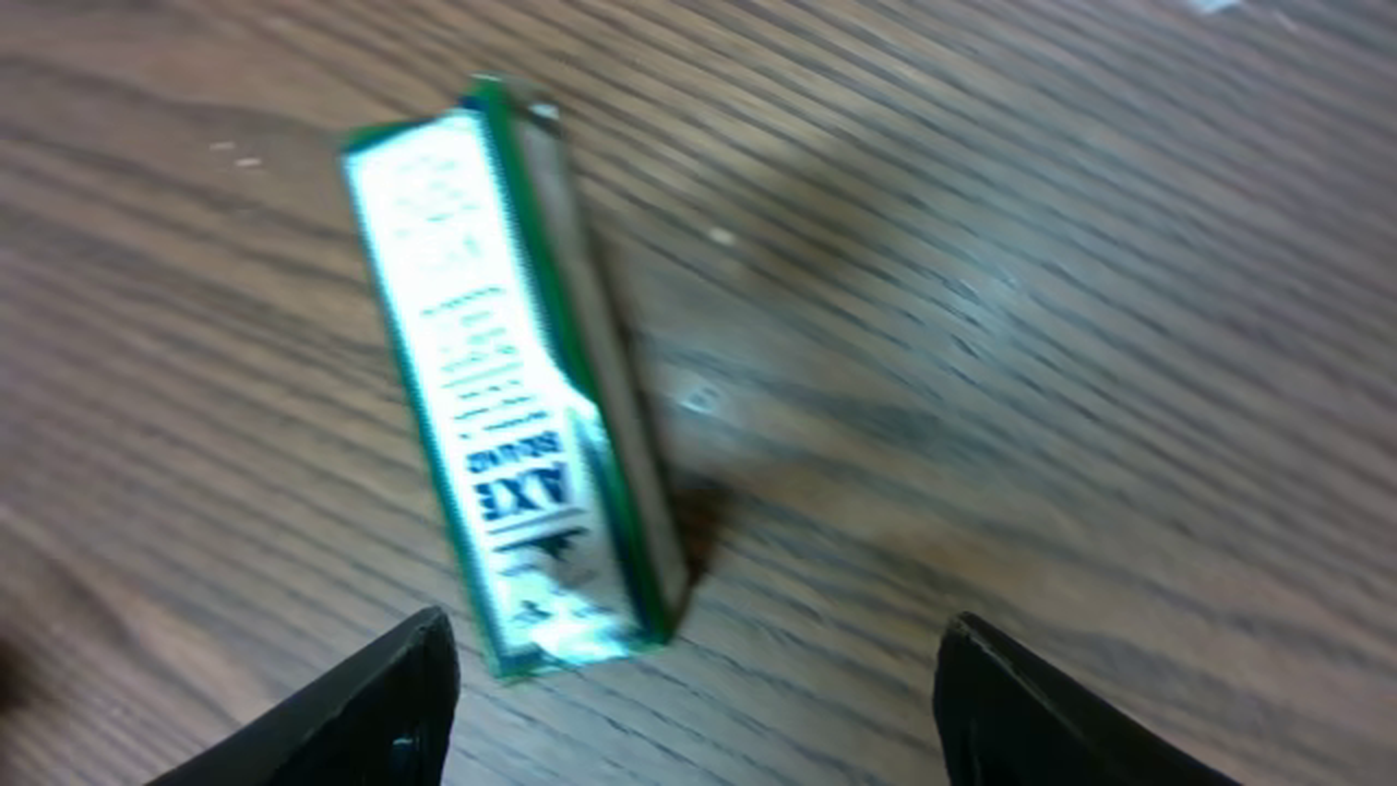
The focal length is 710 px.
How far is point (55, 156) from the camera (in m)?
0.152
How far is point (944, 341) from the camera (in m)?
0.123
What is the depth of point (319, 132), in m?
0.140
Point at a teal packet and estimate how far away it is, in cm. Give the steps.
Pixel: (496, 308)
Endpoints: (442, 114), (596, 661)
Apparent span = sqrt((596 - 442)^2 + (661 - 114)^2) = 568 px
Physical span ≈ 8.7 cm
Depth = focal length * physical span / apparent span = 710 * 8.7 / 568 = 10.9 cm
